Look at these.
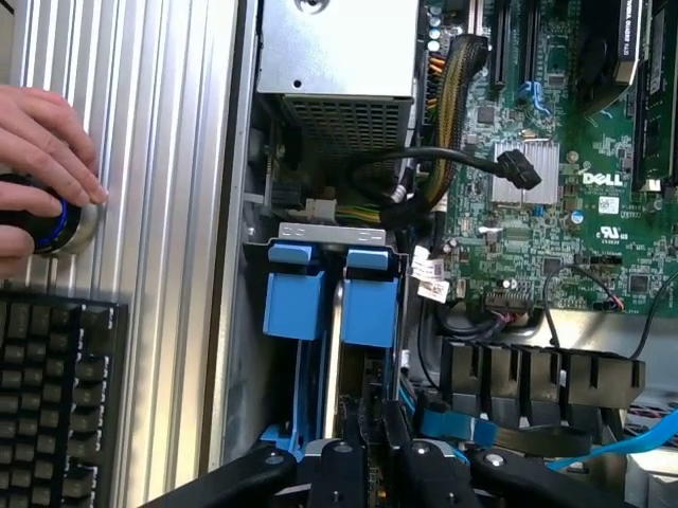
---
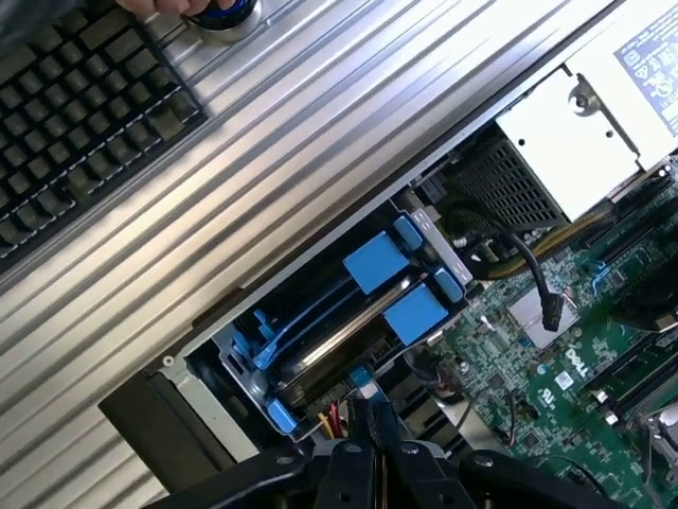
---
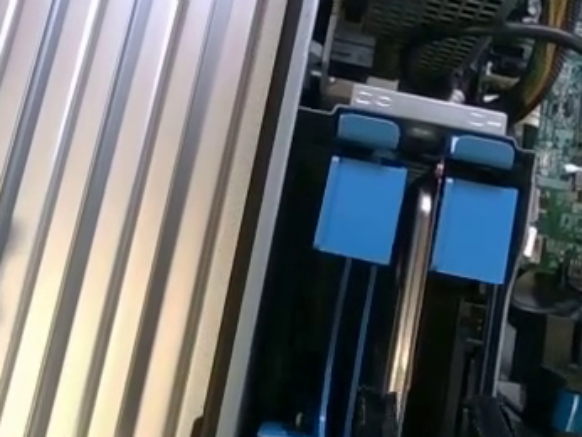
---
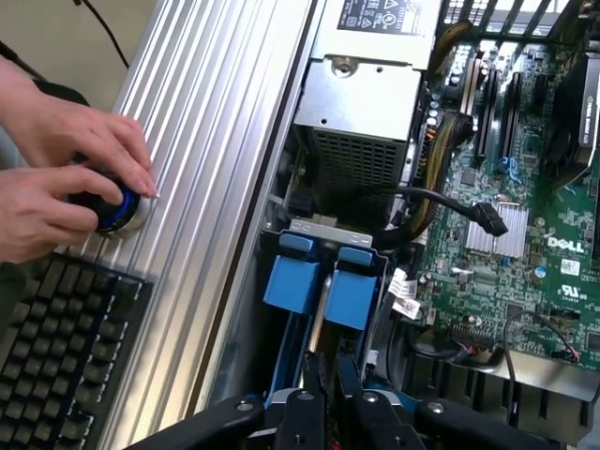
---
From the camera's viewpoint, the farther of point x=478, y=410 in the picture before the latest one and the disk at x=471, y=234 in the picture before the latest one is the disk at x=471, y=234 in the picture before the latest one.
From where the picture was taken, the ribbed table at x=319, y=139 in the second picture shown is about 36 cm away.
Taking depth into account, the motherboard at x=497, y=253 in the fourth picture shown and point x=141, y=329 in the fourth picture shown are 33 cm apart.
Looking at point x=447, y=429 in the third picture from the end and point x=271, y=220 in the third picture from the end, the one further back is point x=271, y=220 in the third picture from the end.
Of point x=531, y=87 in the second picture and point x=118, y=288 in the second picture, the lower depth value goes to point x=531, y=87 in the second picture.
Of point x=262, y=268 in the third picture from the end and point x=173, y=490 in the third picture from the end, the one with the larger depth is point x=262, y=268 in the third picture from the end.
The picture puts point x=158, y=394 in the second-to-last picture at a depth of 33 cm.
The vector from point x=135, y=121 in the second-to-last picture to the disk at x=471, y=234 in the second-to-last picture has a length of 22 cm.
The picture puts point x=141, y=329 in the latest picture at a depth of 36 cm.
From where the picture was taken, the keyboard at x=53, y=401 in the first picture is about 31 cm away.
